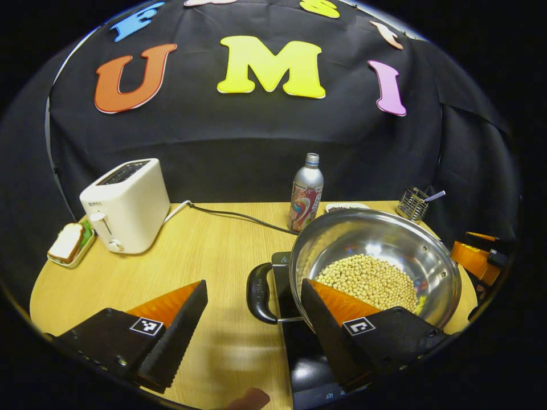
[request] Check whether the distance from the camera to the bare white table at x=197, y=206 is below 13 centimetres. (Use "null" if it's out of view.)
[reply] null
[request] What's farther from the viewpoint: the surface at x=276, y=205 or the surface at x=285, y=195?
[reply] the surface at x=285, y=195
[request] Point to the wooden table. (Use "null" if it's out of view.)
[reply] x=214, y=256
